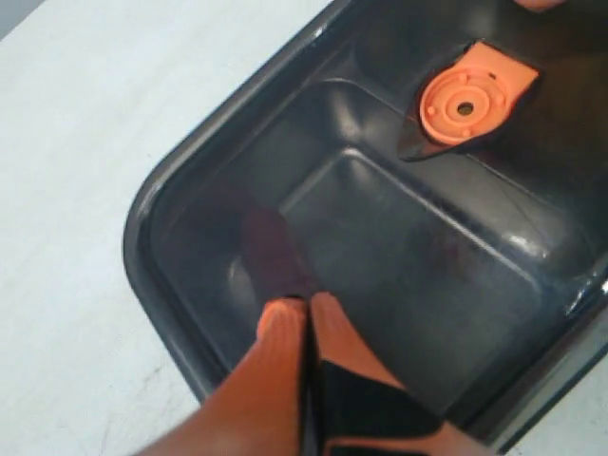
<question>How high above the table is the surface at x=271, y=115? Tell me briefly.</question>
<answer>Its height is 5.5 cm.</answer>
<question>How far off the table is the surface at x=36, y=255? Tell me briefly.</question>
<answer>It's 0.0 cm up.</answer>
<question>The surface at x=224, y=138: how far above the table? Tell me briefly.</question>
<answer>It's 6.3 cm up.</answer>
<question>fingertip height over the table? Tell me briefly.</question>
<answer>The tips are 9.5 cm up.</answer>
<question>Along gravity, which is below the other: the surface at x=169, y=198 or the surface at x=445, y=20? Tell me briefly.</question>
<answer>The surface at x=445, y=20 is lower.</answer>
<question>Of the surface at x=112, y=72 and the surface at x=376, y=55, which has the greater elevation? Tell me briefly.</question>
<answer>It's the surface at x=376, y=55.</answer>
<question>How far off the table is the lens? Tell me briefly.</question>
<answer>It's 21.2 cm up.</answer>
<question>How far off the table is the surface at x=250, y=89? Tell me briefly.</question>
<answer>Its height is 6.9 cm.</answer>
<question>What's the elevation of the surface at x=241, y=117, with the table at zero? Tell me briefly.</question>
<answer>Its height is 6.4 cm.</answer>
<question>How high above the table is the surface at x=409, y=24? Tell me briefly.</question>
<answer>It's 4.9 cm up.</answer>
